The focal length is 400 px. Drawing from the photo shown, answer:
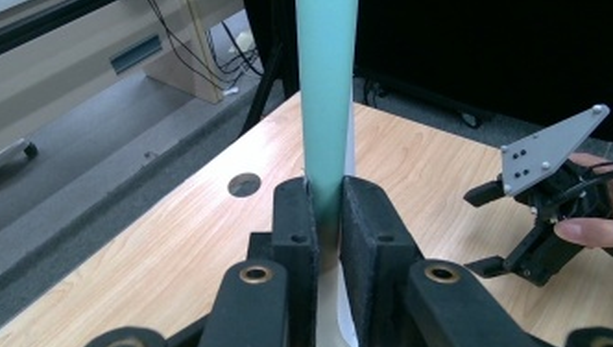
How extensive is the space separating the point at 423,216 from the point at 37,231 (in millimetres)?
1415

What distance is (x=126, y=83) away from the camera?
204.8 centimetres

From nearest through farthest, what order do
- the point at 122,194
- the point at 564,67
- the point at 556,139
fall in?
the point at 556,139 < the point at 564,67 < the point at 122,194

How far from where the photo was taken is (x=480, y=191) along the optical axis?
17.40 inches

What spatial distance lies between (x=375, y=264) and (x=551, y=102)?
4.532 ft

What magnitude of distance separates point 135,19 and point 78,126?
0.708 metres

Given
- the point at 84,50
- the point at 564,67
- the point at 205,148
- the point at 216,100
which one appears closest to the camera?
the point at 564,67

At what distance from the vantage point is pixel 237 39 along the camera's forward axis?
87.36 inches

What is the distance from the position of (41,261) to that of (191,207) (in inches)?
41.31

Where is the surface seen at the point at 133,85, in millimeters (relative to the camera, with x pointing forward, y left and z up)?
(2031, 891, 451)

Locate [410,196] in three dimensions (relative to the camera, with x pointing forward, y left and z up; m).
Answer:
(0.529, -0.135, -0.030)

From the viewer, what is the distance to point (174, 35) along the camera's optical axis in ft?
5.057

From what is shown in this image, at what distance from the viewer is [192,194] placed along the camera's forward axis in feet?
1.888

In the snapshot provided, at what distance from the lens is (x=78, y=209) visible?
1.430m

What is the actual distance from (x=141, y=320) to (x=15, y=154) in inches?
63.10

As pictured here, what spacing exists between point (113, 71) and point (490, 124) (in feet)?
4.639

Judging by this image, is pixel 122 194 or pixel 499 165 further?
pixel 122 194

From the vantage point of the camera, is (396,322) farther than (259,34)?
No

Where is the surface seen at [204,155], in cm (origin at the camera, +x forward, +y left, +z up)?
(157.8, 40.9, 6.9)

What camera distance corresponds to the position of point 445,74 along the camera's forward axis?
1.413m

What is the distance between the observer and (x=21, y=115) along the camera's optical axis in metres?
1.216

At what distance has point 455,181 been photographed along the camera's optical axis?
1.764ft

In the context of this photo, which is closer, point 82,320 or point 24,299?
point 82,320
